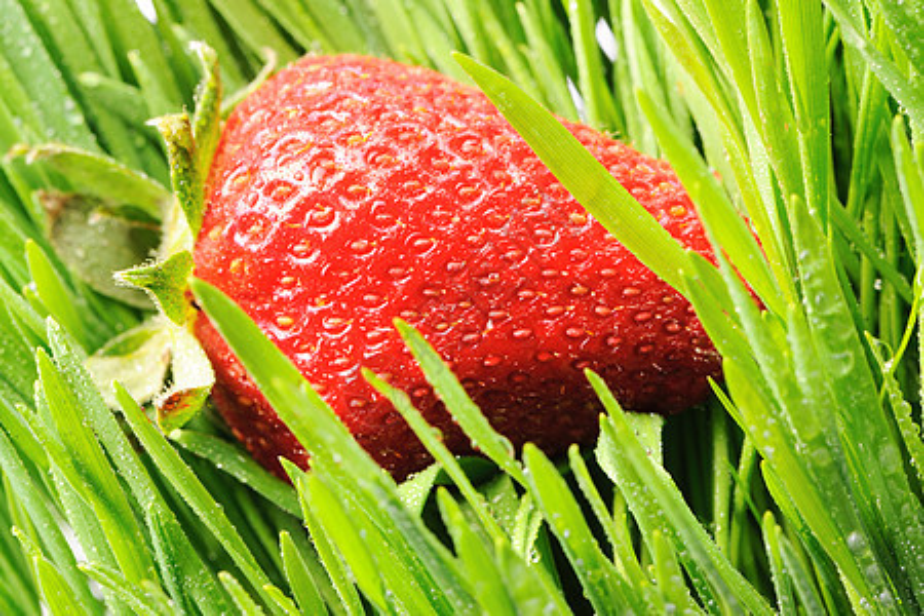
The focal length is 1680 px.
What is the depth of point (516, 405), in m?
0.130
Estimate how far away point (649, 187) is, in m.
0.130
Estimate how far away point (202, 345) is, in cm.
13.7
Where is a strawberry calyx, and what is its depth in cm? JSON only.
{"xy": [116, 233], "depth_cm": 14.8}
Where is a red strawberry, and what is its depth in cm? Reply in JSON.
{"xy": [438, 261], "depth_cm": 12.7}
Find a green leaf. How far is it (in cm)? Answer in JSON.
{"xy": [584, 175], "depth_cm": 10.4}
